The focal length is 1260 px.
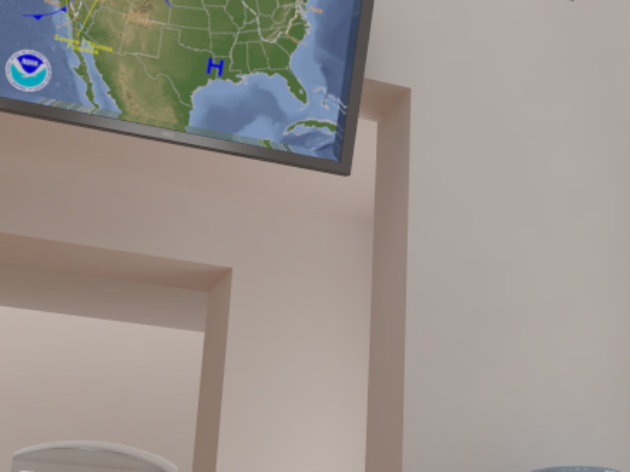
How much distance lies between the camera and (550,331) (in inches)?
191

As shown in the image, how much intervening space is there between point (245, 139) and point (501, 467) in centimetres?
150

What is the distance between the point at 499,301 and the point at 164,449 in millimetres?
6431

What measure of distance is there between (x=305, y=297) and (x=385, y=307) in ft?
7.90

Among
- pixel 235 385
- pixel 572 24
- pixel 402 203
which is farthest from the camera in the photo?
pixel 235 385

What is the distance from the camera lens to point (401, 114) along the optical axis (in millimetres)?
5031

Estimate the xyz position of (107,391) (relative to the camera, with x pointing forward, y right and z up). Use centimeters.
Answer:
(1075, -168, -126)

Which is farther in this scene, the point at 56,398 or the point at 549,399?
the point at 56,398

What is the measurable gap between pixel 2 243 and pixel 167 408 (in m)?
4.20

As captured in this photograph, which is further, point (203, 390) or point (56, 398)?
point (56, 398)

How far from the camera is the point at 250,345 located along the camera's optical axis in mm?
7044

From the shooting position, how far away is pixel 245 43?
459cm

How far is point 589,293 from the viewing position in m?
4.96

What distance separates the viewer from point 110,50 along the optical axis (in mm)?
4438

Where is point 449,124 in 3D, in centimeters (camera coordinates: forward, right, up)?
(498, 53, 44)

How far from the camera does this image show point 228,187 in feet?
23.3

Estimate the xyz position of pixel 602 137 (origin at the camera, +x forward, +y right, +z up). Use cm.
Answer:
(523, 121, 41)

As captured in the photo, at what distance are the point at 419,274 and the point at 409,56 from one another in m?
0.91

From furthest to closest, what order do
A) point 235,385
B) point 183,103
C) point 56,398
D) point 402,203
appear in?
point 56,398
point 235,385
point 402,203
point 183,103

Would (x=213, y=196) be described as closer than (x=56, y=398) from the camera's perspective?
Yes

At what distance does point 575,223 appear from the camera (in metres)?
5.04

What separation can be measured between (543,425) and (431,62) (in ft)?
4.91

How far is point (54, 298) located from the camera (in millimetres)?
9211
